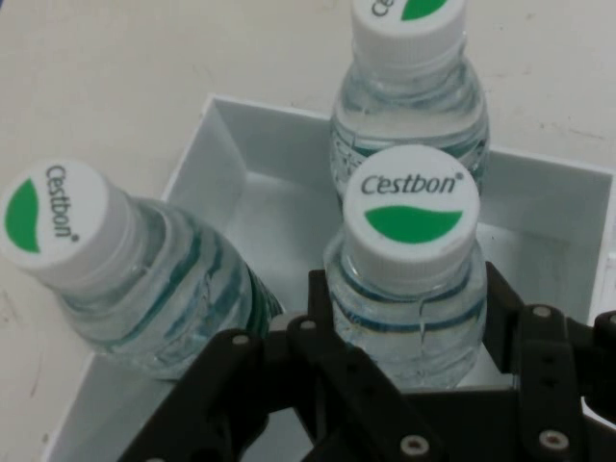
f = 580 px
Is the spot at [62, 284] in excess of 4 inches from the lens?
Yep.

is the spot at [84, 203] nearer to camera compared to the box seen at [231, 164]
Yep.

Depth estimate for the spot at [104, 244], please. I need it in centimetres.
Looks like 15.1 centimetres.

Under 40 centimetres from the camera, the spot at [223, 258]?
Yep.

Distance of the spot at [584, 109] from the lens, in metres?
About 0.348 metres from the camera.

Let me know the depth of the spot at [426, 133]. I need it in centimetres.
18.5 centimetres or so.

